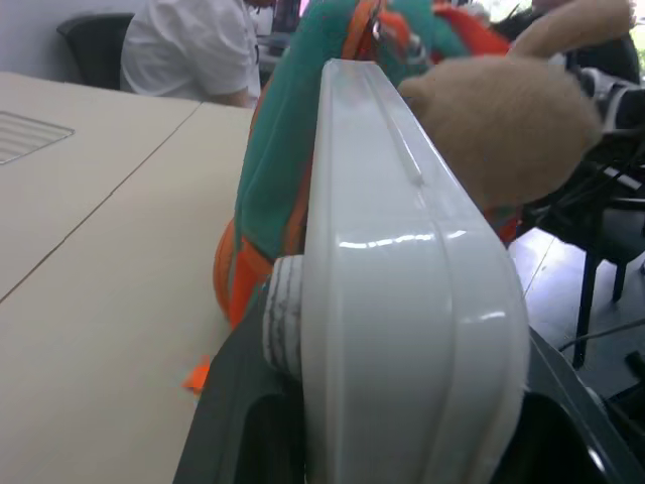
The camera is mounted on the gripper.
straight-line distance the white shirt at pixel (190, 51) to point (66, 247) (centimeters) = 75.0
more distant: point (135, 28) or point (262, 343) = point (135, 28)
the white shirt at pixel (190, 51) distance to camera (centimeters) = 95.4
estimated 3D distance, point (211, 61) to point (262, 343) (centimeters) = 104.0
